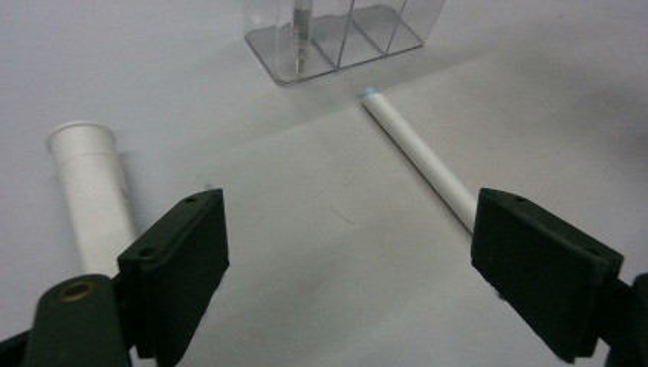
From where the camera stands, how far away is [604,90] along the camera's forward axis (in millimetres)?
262

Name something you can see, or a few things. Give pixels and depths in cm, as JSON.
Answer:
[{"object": "white tube", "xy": [87, 191], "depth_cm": 13.3}]

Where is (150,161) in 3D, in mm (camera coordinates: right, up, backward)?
(-89, 12, -169)

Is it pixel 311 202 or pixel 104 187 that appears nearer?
pixel 104 187

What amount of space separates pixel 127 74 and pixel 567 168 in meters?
0.279

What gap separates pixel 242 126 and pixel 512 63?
0.722 ft

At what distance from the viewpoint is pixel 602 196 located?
0.202 m

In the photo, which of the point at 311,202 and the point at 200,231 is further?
the point at 311,202

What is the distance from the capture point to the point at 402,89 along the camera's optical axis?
0.227 meters

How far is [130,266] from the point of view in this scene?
0.208 feet

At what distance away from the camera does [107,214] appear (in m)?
0.130

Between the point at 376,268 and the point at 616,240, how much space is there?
0.144 m

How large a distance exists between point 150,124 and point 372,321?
0.153m

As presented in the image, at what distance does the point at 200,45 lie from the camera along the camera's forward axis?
0.220 metres

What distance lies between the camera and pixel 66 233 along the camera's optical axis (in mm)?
144

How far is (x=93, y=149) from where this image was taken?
5.59 inches

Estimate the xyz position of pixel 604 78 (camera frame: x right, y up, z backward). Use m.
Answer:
(0.231, 0.087, -0.271)
